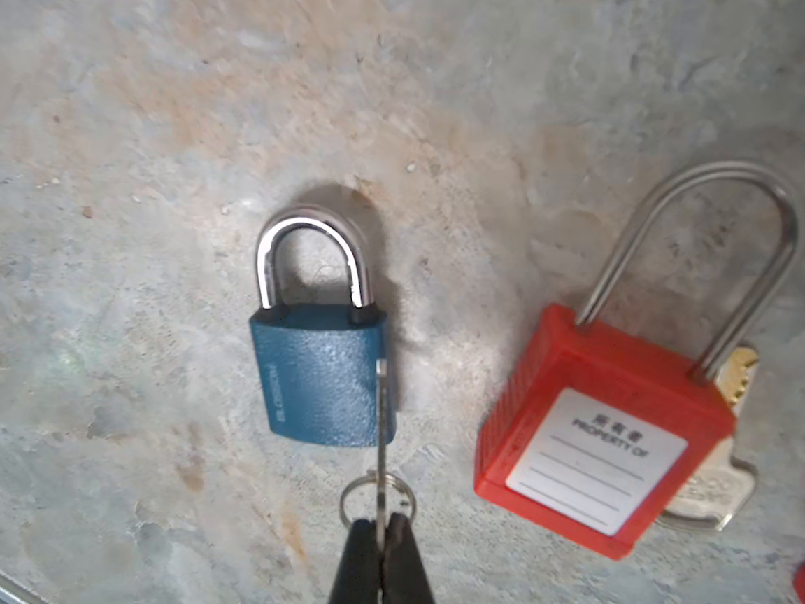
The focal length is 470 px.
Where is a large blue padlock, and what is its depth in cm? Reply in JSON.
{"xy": [319, 346], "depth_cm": 12.0}
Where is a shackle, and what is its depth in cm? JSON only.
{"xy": [738, 171], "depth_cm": 9.5}
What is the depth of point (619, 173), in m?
0.101
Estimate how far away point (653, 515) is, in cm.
10.6
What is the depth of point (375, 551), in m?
0.080
